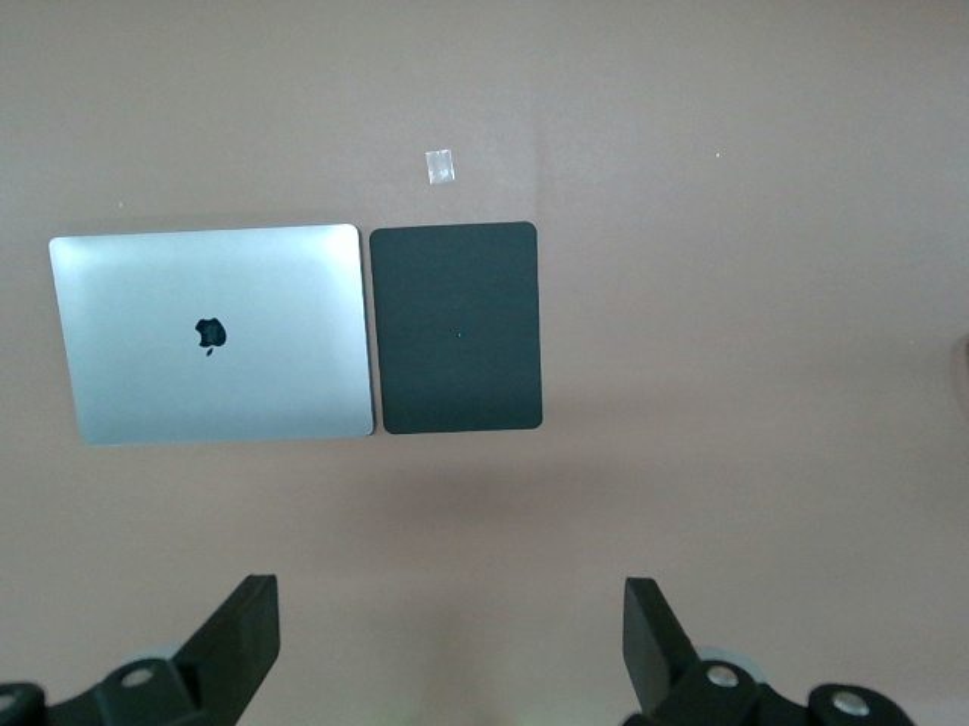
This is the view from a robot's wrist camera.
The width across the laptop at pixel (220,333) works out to 210 millimeters.
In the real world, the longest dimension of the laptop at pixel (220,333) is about 308 millimeters.
